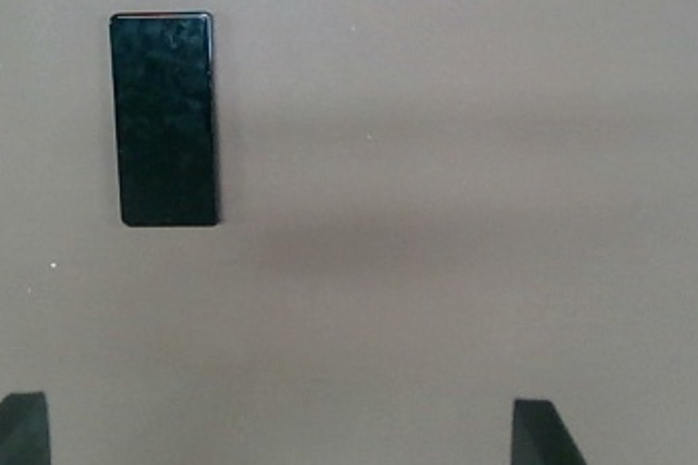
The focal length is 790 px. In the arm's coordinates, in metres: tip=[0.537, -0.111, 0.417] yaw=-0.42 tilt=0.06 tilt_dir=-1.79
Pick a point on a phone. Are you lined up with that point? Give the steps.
Phone: pixel (171, 120)
Going straight down, the gripper lands at: (312, 114)
Error right in the image ≈ -0.104 m
Error up in the image ≈ -0.003 m
Image right, in the arm's axes = (cos(yaw), sin(yaw)) = (cos(-0.42), sin(-0.42)) = (0.913, -0.408)
Image up, in the arm's axes = (-sin(yaw), cos(yaw)) = (0.408, 0.913)
Move = error right × image right + error up × image up = -0.104 × (0.913, -0.408) + (-0.003) × (0.408, 0.913) = (-0.096, 0.040) m
New position = tip + move = (0.537, -0.111) + (-0.096, 0.040) = (0.441, -0.071) m
Distance to move = √((-0.096)² + 0.040²) = 0.104 m
Lined up (within 0.02 m)? 0.104 ≥ 0.02, so no
